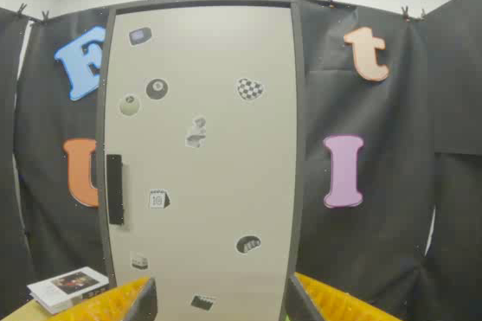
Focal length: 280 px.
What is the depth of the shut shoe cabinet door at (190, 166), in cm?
45.9
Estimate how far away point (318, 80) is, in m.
0.959
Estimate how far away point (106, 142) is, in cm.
44.5
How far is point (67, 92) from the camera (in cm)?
102.6
